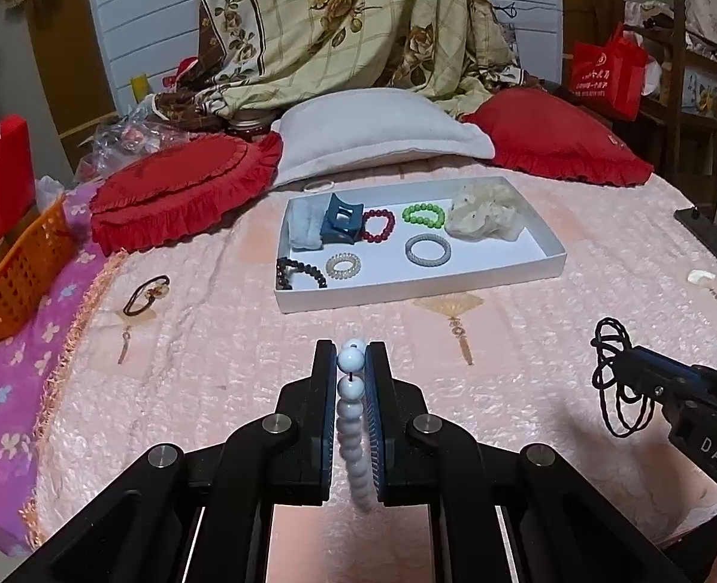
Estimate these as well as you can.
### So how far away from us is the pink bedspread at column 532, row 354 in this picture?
32.6 centimetres

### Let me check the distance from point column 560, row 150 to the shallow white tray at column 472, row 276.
39.7 centimetres

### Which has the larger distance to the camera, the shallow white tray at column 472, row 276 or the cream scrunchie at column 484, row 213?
the cream scrunchie

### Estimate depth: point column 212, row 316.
40.6 centimetres

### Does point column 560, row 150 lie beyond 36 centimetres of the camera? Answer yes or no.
yes

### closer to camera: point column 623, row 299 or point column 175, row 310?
point column 623, row 299

